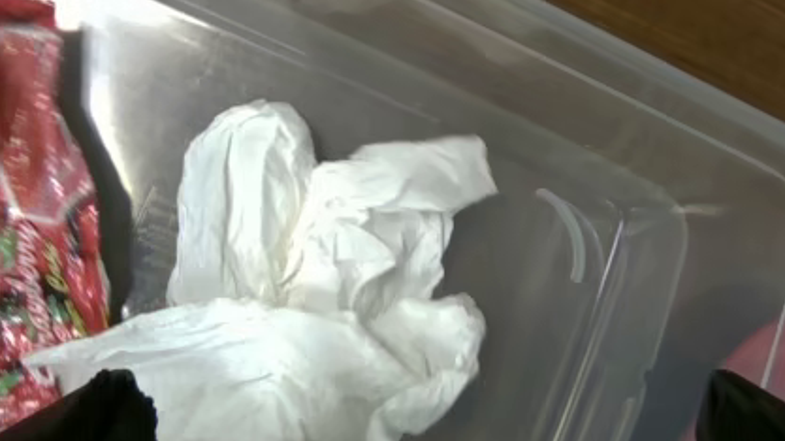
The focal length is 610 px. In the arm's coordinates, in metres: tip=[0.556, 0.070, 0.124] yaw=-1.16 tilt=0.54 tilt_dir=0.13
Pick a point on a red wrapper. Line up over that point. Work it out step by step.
Red wrapper: pixel (17, 285)
Going straight down, the gripper lands at: (371, 313)
Gap right in the picture ≈ -0.111 m
Gap up in the picture ≈ 0.008 m
Picture right, in the arm's axes = (cos(yaw), sin(yaw)) = (cos(-1.16), sin(-1.16)) = (0.399, -0.917)
Picture up, in the arm's axes = (-sin(yaw), cos(yaw)) = (0.917, 0.399)
Move = gap right · picture right + gap up · picture up = -0.111 · (0.399, -0.917) + 0.008 · (0.917, 0.399) = (-0.037, 0.105) m
Goal = tip + move = (0.556, 0.070) + (-0.037, 0.105) = (0.519, 0.175) m
Length of the move = √((-0.037)² + 0.105²) = 0.111 m
Already lined up (within 0.02 m)? 0.111 ≥ 0.02, so no
